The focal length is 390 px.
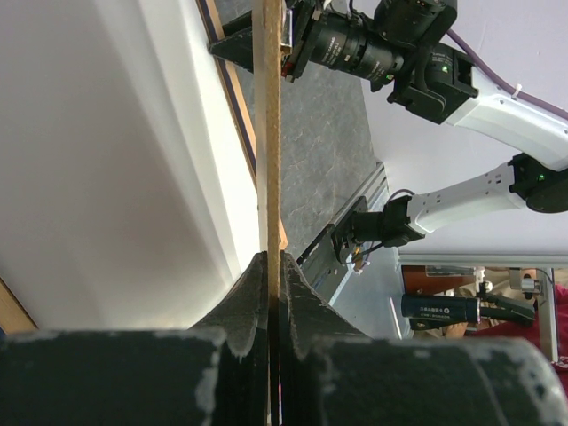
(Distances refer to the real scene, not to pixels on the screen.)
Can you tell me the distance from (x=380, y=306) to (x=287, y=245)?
0.48 metres

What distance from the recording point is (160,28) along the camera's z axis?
0.40 metres

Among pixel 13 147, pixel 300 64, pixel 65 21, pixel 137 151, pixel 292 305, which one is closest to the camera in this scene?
pixel 292 305

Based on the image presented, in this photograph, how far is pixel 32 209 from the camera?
28.5cm

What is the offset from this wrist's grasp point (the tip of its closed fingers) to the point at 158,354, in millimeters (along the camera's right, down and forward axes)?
(-7, -7, -116)

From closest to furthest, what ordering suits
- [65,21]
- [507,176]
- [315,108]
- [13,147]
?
[13,147] → [65,21] → [507,176] → [315,108]

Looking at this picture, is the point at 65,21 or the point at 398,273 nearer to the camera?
the point at 65,21

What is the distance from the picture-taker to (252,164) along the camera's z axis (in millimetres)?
518

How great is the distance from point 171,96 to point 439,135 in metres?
0.75

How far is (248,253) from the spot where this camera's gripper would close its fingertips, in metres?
0.37

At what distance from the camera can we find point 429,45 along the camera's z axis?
0.40m

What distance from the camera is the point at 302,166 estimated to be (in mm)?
655

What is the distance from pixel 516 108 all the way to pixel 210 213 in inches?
14.81

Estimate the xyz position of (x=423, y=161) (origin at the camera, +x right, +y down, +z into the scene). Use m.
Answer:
(0.365, -0.135, 1.006)

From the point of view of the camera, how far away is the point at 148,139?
381mm

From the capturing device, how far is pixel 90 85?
33.1cm

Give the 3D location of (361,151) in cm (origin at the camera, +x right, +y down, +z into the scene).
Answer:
(18.3, -14.5, 90.9)

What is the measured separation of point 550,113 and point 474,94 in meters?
0.12

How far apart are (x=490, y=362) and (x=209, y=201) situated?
43.5cm

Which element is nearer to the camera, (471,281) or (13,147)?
(13,147)

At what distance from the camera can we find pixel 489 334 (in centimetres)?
159.4

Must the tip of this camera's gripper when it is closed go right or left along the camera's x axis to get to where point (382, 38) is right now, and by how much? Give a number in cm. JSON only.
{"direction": "right", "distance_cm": 10.9}

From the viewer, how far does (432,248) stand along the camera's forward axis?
111.2 cm

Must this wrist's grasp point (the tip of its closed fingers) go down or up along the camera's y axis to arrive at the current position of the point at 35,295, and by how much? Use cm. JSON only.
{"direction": "down", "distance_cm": 4.3}

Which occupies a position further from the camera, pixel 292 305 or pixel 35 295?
pixel 35 295

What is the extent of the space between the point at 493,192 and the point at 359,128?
0.39 metres

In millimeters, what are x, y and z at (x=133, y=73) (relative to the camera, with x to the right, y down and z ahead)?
(-145, -135, 369)
